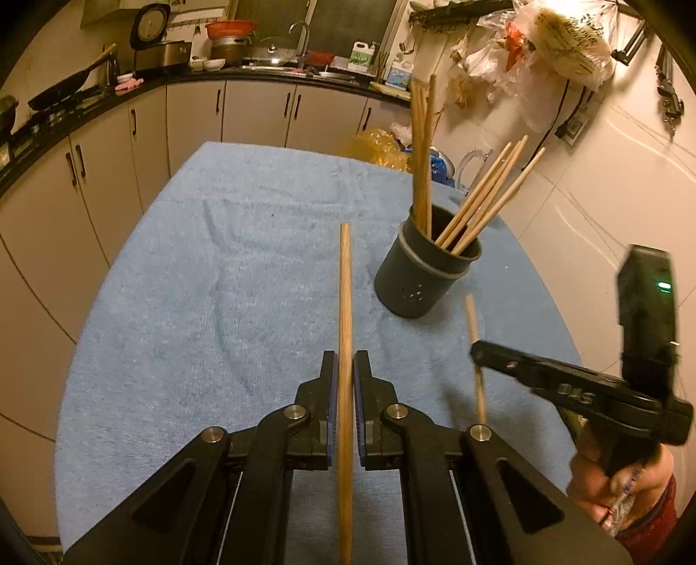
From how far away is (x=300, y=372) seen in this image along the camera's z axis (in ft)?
0.704

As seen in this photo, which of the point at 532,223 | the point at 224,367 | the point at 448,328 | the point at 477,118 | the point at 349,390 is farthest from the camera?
the point at 477,118

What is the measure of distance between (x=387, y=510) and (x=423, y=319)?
0.661 ft

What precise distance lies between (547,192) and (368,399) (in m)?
0.761

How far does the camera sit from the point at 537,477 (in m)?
0.043

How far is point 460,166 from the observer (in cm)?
47.6

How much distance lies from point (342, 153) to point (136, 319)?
0.773 meters

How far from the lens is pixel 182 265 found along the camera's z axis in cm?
24.5

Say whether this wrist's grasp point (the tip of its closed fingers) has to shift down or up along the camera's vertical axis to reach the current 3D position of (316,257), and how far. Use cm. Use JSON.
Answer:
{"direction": "up", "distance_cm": 7.2}

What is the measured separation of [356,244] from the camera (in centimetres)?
34.0

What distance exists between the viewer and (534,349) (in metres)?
0.311

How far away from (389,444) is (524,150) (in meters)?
0.880

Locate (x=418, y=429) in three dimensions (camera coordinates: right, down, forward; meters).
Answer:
(0.021, 0.041, 0.069)

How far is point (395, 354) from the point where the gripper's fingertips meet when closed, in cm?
13.3

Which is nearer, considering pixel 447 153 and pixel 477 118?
pixel 477 118

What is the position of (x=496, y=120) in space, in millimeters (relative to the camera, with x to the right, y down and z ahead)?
(529, -596, 694)

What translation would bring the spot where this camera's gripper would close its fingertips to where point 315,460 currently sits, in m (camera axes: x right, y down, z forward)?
(-0.009, 0.014, -0.066)

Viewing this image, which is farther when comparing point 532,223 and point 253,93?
point 253,93

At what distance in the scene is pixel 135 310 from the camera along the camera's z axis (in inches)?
7.73

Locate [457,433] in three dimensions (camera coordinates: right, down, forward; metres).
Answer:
(0.035, 0.046, 0.070)

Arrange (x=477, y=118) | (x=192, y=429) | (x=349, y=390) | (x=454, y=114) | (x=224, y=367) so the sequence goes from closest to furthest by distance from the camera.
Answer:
(x=349, y=390), (x=192, y=429), (x=224, y=367), (x=477, y=118), (x=454, y=114)

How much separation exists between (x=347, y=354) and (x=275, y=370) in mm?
118

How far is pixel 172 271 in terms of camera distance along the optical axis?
0.236 meters

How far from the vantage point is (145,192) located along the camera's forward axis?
1.031 meters

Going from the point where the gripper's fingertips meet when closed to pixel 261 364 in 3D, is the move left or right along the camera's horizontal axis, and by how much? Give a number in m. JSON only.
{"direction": "left", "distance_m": 0.070}

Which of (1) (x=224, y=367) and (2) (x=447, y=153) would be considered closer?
(1) (x=224, y=367)

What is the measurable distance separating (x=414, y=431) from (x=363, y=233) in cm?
31.3
